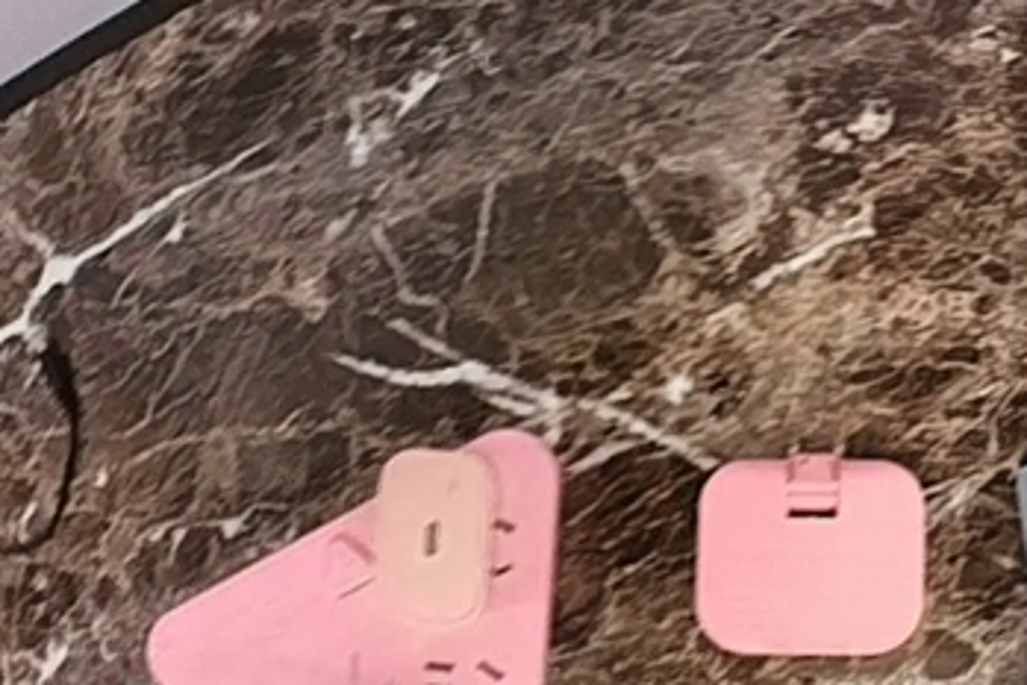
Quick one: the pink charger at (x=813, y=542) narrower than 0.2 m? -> Yes
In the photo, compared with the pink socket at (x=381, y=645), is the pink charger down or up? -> Up
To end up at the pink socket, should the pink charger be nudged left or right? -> Left
